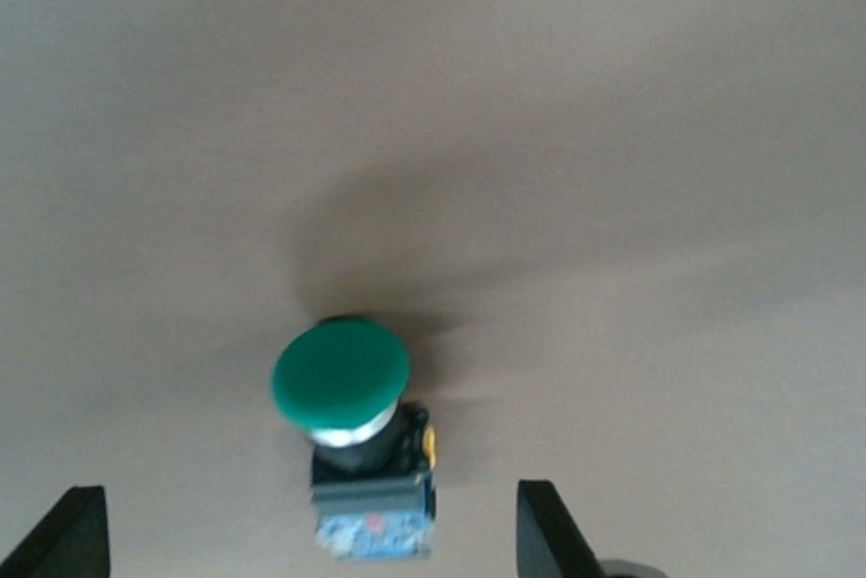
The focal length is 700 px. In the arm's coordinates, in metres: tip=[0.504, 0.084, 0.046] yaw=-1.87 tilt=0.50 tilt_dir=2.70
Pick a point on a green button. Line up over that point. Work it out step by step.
Green button: at (346, 410)
Going straight down, the gripper lands at: (327, 419)
Gap right in the image ≈ 0.005 m
Gap up in the image ≈ 0.001 m
Image right, in the arm's axes = (cos(yaw), sin(yaw)) = (cos(-1.87), sin(-1.87)) = (-0.295, -0.956)
Image up, in the arm's axes = (-sin(yaw), cos(yaw)) = (0.956, -0.295)
Move = gap right × image right + gap up × image up = 0.005 × (-0.295, -0.956) + 0.001 × (0.956, -0.295) = (-0.001, -0.005) m
New position = tip + move = (0.504, 0.084) + (-0.001, -0.005) = (0.503, 0.079) m
Length of the move = √((-0.001)² + (-0.005)²) = 0.005 m
Lined up before moving (within 0.02 m)? 0.005 < 0.02, so yes
